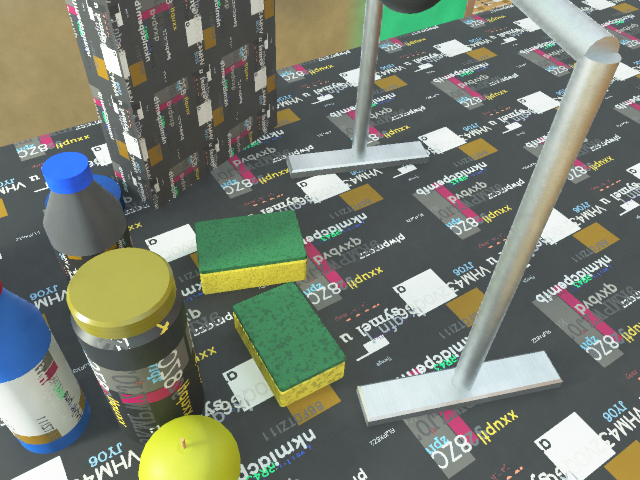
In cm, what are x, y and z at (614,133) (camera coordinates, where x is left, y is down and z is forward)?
(-36.9, -13.3, 70.2)

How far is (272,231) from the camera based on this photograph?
0.510 meters

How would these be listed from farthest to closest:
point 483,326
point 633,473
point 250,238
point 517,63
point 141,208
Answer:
1. point 517,63
2. point 141,208
3. point 250,238
4. point 633,473
5. point 483,326

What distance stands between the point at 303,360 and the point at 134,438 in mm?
131

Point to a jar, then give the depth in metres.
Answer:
(136, 339), 0.312 metres

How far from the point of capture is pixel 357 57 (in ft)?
2.669

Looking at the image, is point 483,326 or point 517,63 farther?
point 517,63

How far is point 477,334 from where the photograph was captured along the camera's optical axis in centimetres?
37.9

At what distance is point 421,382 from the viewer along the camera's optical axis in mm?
433

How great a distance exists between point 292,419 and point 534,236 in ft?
0.739

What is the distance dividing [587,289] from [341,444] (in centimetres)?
27.9

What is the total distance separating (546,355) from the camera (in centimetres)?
45.4

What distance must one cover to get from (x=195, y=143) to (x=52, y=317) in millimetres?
217

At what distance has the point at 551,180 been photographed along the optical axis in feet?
0.915

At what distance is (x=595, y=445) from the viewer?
0.415 m

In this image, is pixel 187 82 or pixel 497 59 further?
pixel 497 59

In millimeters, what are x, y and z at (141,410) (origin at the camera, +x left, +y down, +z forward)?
(115, 109, 360)

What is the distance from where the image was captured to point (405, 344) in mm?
471
